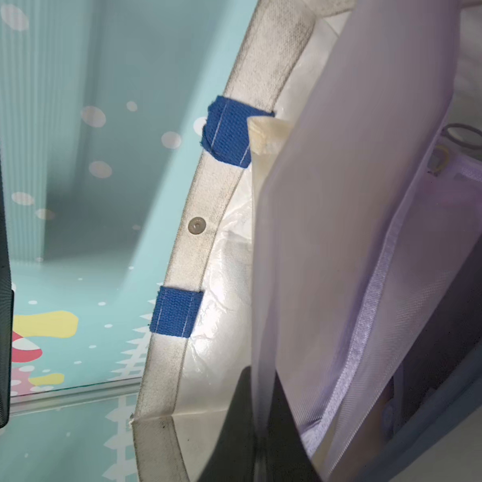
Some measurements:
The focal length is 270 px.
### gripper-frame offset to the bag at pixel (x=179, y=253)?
67 mm to the left, 21 mm down, 123 mm forward

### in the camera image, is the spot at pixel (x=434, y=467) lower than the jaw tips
yes

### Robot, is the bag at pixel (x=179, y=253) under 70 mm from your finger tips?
no

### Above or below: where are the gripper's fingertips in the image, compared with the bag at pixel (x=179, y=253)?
below

